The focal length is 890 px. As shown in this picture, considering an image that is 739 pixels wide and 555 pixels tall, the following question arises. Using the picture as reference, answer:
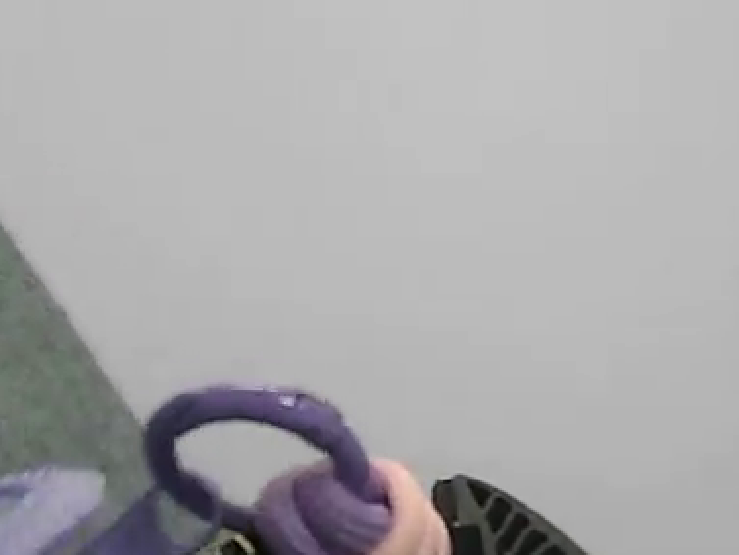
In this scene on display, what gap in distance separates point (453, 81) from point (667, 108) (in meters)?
0.100

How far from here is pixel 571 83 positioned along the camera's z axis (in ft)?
1.341

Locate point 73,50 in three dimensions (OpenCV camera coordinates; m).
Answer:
(-0.147, -0.113, 0.467)

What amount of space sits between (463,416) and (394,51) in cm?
18.3

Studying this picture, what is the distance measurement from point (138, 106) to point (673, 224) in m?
0.271

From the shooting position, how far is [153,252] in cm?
47.9

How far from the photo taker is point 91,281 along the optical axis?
48.8cm

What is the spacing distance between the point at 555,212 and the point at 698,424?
0.405 feet

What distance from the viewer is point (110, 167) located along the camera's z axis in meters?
0.475

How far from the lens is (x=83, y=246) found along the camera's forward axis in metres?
0.485

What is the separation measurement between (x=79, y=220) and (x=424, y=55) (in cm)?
20.0

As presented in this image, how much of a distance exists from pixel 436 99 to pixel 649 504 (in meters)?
0.226

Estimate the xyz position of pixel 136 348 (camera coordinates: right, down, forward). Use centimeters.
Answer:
(-12.5, 3.8, 49.0)

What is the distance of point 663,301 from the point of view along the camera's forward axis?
41.3 centimetres

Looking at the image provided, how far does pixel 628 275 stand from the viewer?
1.363 feet

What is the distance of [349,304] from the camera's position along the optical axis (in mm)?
458

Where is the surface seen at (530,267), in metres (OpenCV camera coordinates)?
(0.078, -0.005, 0.427)

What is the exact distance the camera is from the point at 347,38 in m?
0.440
